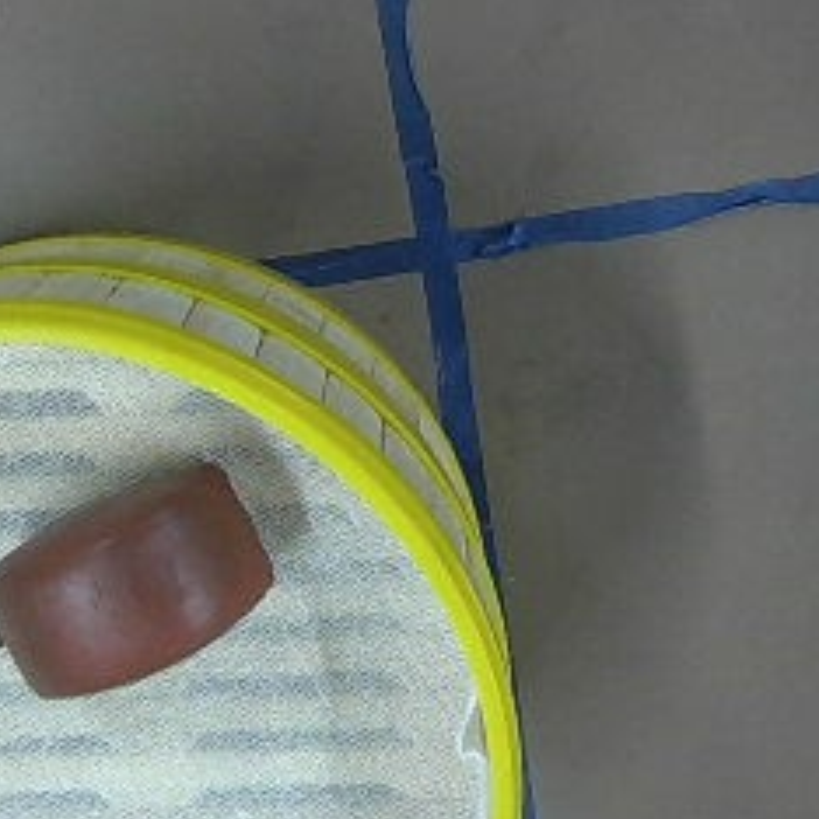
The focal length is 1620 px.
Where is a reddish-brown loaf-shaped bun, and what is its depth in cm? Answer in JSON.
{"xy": [131, 586], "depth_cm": 36.3}
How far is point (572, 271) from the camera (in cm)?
46.6
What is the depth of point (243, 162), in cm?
46.2
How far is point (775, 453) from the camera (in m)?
0.47
